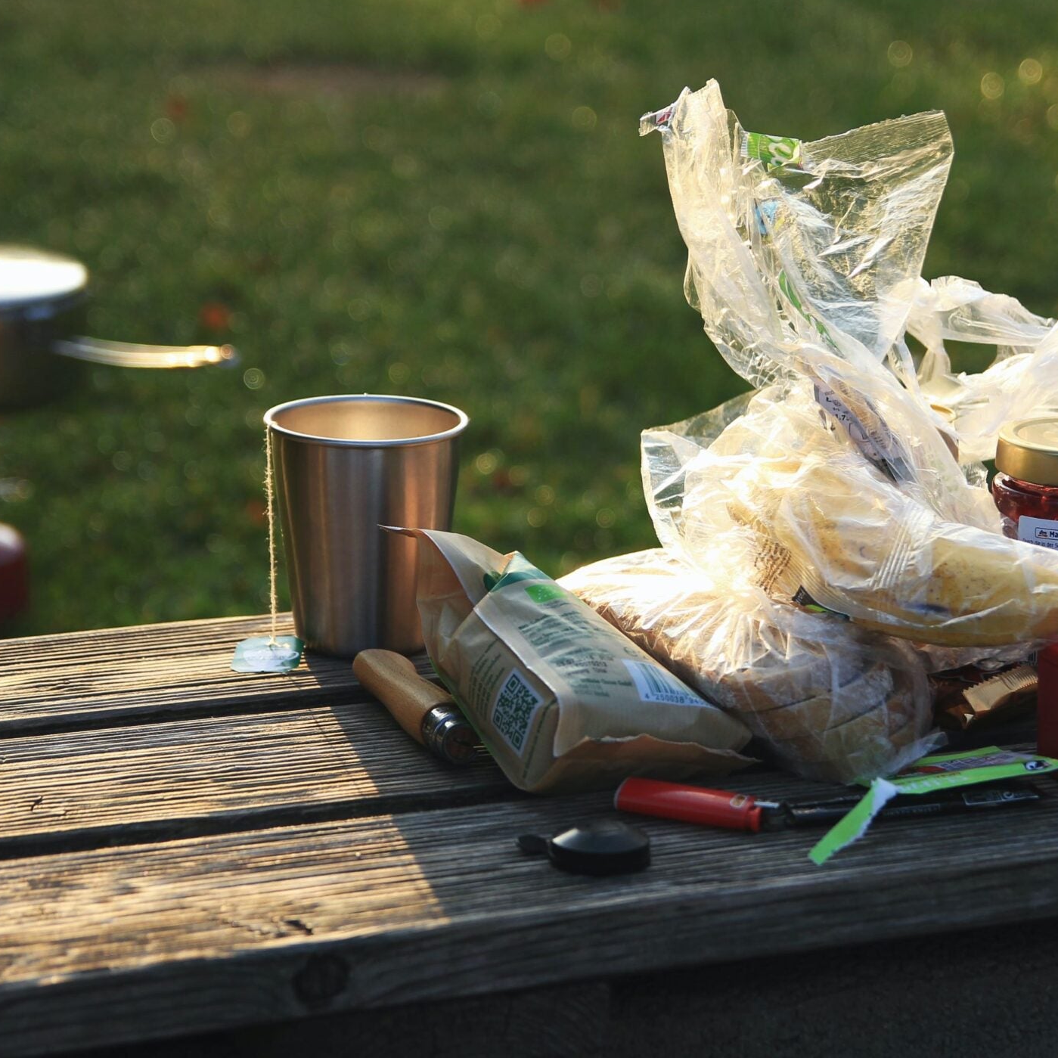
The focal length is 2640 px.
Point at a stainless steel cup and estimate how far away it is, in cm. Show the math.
Location: (353, 509)
Edge pixels: (348, 656), (370, 395)
Size in pixels = √((370 − 348)² + (656 − 395)²) = 262 px
Real size ≈ 11.7 cm
Distance from the camera = focal length × real size ÷ size in pixels = 2640 × 11.7 ÷ 262 = 117.9 cm
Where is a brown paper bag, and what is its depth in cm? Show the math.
Location: (559, 677)
Edge pixels: (400, 530), (713, 774)
Size in pixels = √((713 − 400)² + (774 − 530)²) = 397 px
Real size ≈ 15.7 cm
Distance from the camera = focal length × real size ÷ size in pixels = 2640 × 15.7 ÷ 397 = 104.4 cm
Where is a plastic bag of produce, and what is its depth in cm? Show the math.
Location: (836, 395)
Edge pixels: (715, 85), (932, 642)
Size in pixels = √((932 − 715)² + (642 − 85)²) = 598 px
Real size ≈ 25.0 cm
Distance from the camera = focal length × real size ÷ size in pixels = 2640 × 25.0 ÷ 598 = 110.4 cm
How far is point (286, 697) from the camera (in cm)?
115.9
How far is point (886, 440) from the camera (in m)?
1.093
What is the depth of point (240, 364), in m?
2.622
